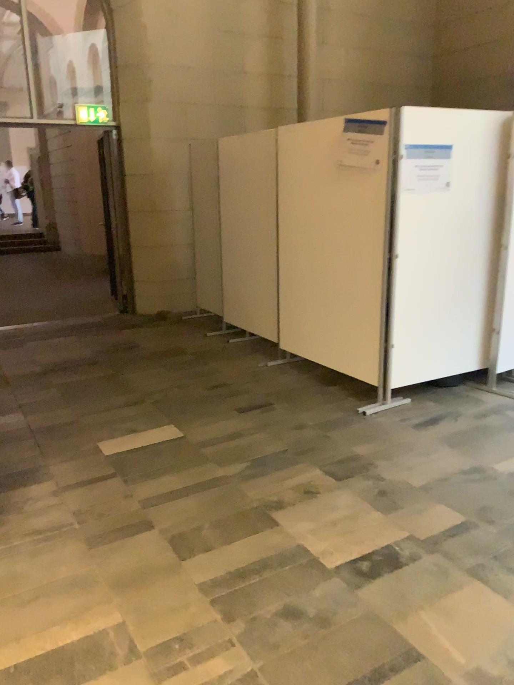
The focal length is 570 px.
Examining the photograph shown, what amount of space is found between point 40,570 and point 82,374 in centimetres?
247

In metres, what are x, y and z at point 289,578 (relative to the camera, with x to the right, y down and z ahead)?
(0.13, 0.96, 2.24)

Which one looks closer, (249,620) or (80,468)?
(249,620)

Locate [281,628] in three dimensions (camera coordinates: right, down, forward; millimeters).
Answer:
(88, 1028, 1994)

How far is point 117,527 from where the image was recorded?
2594 millimetres

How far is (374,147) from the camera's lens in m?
3.62

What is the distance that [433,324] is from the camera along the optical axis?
396cm

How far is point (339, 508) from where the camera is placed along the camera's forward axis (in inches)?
107

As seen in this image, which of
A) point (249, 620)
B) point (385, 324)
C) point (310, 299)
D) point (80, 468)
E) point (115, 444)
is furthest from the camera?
point (310, 299)

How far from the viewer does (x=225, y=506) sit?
2.76 m

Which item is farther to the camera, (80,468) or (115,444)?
(115,444)

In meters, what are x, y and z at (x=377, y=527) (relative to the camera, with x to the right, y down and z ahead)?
(0.55, 0.86, 2.56)

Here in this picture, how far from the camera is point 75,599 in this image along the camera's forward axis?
2152 millimetres

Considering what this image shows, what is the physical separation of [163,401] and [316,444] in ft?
4.04

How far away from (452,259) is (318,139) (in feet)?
4.16

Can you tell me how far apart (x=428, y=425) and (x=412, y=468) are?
0.59m

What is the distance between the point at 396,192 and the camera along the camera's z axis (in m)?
3.55

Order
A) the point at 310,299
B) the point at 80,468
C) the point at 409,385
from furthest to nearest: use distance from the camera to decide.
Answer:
the point at 310,299 → the point at 409,385 → the point at 80,468

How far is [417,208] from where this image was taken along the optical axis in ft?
12.0

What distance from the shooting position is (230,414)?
3.82m

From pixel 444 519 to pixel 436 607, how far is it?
593 mm

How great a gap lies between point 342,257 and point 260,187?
131cm
